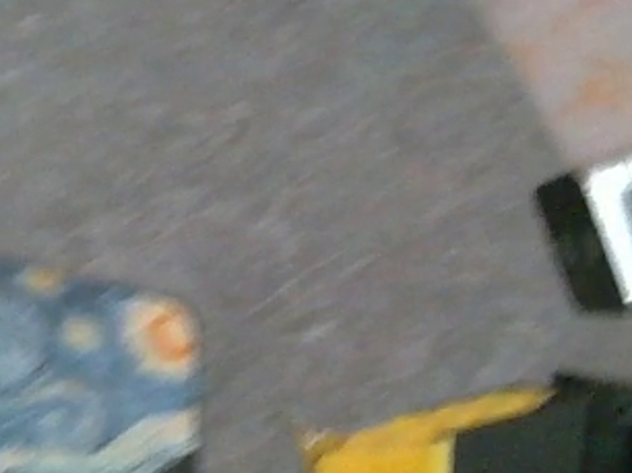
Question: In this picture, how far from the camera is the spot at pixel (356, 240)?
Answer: 52.9 cm.

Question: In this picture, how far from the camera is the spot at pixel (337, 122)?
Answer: 58.3 cm.

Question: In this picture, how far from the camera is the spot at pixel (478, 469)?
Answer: 19.7 cm.

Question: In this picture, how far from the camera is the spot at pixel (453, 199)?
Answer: 61.4 cm.

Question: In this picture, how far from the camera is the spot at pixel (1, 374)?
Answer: 26.6 cm.

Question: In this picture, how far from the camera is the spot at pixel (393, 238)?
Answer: 55.1 cm.

